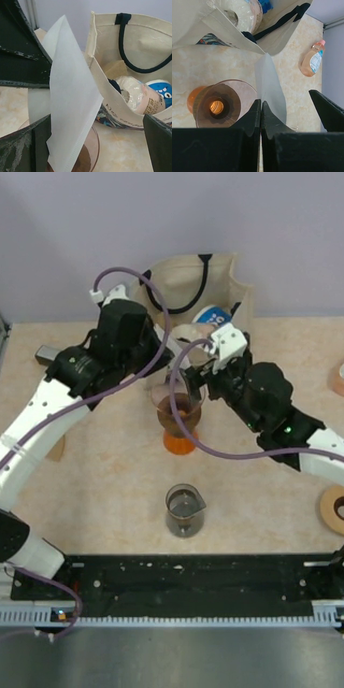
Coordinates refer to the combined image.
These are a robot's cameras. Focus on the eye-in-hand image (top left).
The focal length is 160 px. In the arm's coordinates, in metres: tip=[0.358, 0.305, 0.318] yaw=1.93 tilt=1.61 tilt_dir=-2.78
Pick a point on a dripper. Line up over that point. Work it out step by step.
Dripper: pixel (88, 159)
Going straight down, the gripper lands at: (86, 171)
Gap right in the picture ≈ 0.001 m
Gap up in the picture ≈ 0.020 m
Picture right, in the arm's axes = (cos(yaw), sin(yaw)) = (cos(1.93), sin(1.93)) = (-0.352, 0.936)
Picture up, in the arm's axes = (-sin(yaw), cos(yaw)) = (-0.936, -0.352)
Move = gap right × picture right + gap up × picture up = 0.001 × (-0.352, 0.936) + 0.020 × (-0.936, -0.352) = (-0.019, -0.006) m
Goal = tip + move = (0.358, 0.305) + (-0.019, -0.006) = (0.339, 0.299) m
Length of the move = √((-0.019)² + (-0.006)²) = 0.01992 m
Lined up already (within 0.02 m)? 0.01992 < 0.02, so yes
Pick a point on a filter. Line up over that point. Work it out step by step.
Filter: pixel (68, 114)
Going straight down, the gripper lands at: (86, 171)
Gap right in the picture ≈ -0.028 m
Gap up in the picture ≈ 0.000 m
Picture right, in the arm's axes = (cos(yaw), sin(yaw)) = (cos(1.93), sin(1.93)) = (-0.352, 0.936)
Picture up, in the arm's axes = (-sin(yaw), cos(yaw)) = (-0.936, -0.352)
Move = gap right × picture right + gap up × picture up = -0.028 × (-0.352, 0.936) + 0.000 × (-0.936, -0.352) = (0.010, -0.026) m
Goal = tip + move = (0.358, 0.305) + (0.010, -0.026) = (0.368, 0.279) m
Length of the move = √(0.010² + (-0.026)²) = 0.028 m
Lined up already (within 0.02 m)? 0.028 ≥ 0.02, so no
